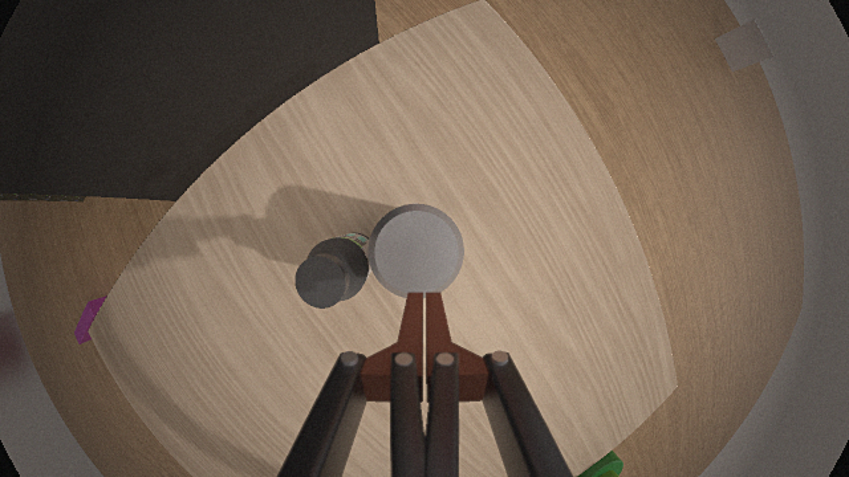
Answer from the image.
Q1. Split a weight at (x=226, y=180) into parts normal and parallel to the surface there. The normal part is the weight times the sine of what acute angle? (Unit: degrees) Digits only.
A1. 90

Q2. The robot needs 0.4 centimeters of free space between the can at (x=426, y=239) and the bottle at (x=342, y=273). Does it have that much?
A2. yep

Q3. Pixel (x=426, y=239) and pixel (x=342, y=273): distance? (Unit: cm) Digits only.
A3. 4.9

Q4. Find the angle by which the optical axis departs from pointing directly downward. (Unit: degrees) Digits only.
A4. 6

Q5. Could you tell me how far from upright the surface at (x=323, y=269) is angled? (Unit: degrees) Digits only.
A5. 90

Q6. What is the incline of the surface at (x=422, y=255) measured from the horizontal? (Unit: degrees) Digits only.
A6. 0

